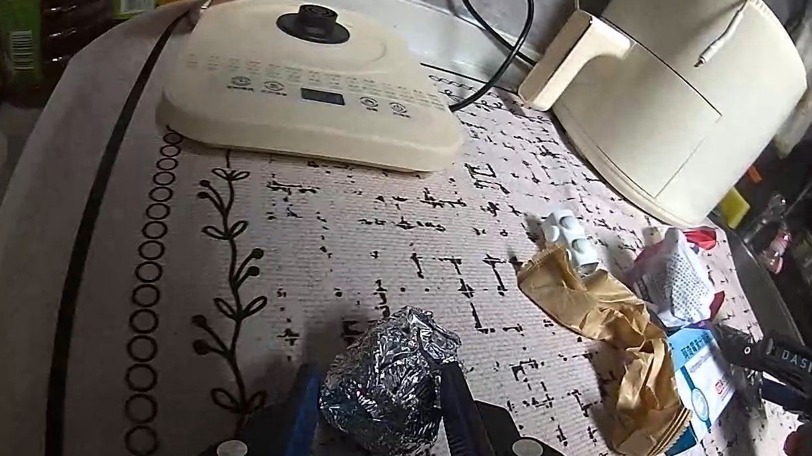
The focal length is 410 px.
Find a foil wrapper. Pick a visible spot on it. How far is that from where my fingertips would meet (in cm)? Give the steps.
Where the fingertips would meet: pixel (374, 380), depth ≈ 13.1 cm
Foil wrapper: pixel (378, 392), depth ≈ 11.1 cm
Forward = object depth − fingertip depth = 11.1 − 13.1 = -2.0 cm
Right of the fingertips ≈ 0.1 cm
Down from the fingertips ≈ -0.2 cm
Distance = √(forward² + right² + down²) = √((-2.0)² + 0.1² + (-0.2)²) = 2.0 cm
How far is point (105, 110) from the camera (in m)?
0.174
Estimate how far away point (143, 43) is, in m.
0.215
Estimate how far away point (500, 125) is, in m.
0.332
